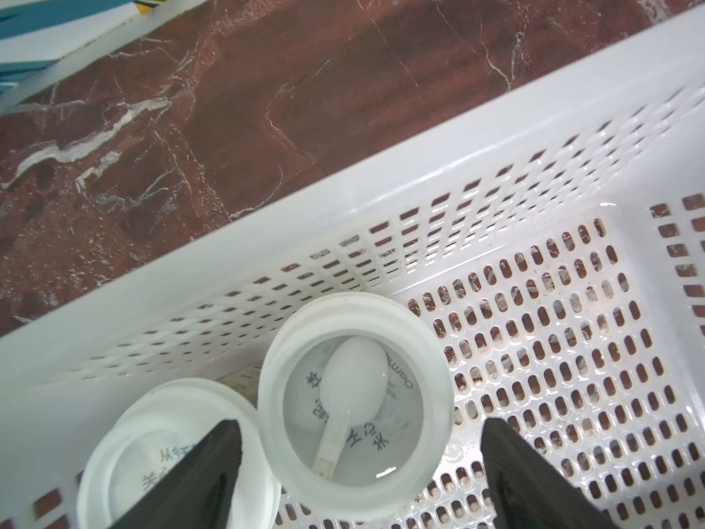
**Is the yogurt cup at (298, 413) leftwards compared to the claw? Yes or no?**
yes

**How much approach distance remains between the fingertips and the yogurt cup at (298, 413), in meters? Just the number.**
0.010

